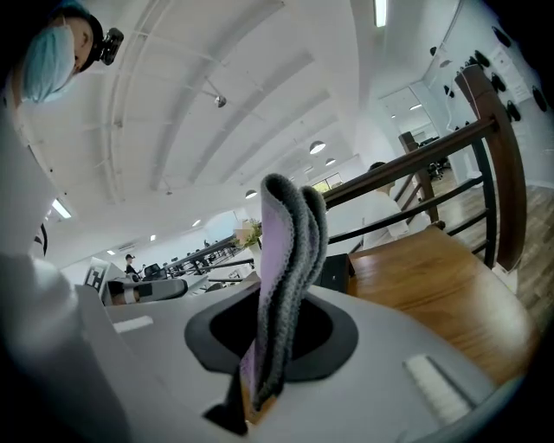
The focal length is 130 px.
cloth in view	Yes
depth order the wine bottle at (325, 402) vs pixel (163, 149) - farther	No wine bottle in this image
depth at pixel (273, 178)	8.2cm
